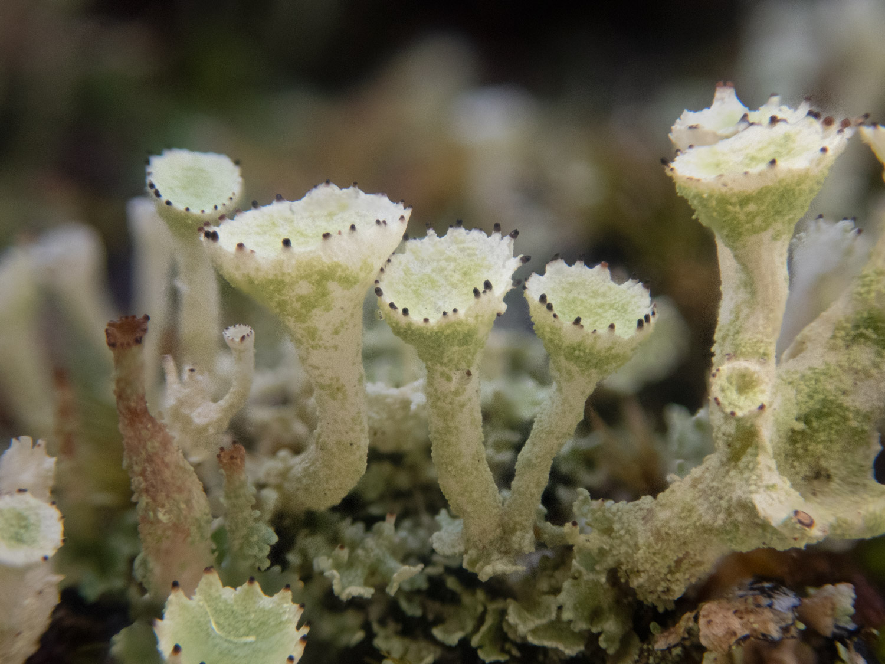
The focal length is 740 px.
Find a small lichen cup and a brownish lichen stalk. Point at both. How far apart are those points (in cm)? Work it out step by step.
Small lichen cup: pixel (751, 228), depth: about 2.6 cm
Brownish lichen stalk: pixel (157, 474), depth: about 2.9 cm
Offset across the image: about 2.4 cm
Depth offset = 2.9 - 2.6 = 0.3 cm
Total distance = sqrt(offset across the image^2 + depth offset^2) = sqrt(2.4^2 + 0.3^2) = 2.4 cm
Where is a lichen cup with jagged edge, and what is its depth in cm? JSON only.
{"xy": [449, 352], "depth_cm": 2.7}
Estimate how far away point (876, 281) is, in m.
0.029
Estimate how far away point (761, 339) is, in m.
0.028
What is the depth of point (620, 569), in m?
0.031
